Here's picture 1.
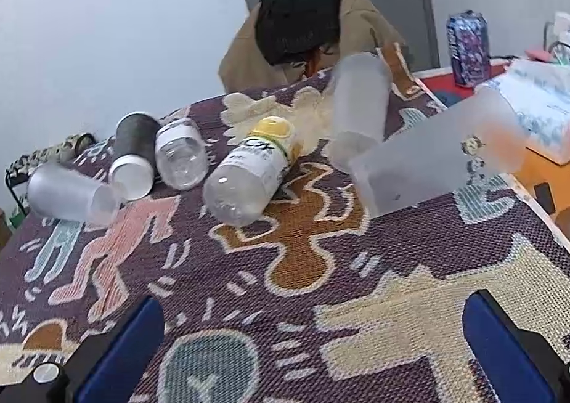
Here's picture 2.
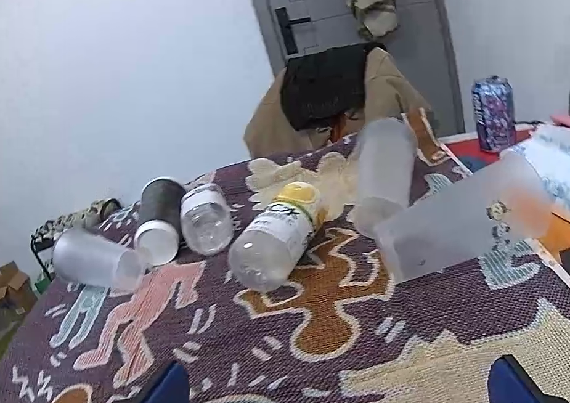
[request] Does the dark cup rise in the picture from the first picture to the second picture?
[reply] no
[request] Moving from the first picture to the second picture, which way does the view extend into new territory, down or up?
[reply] up
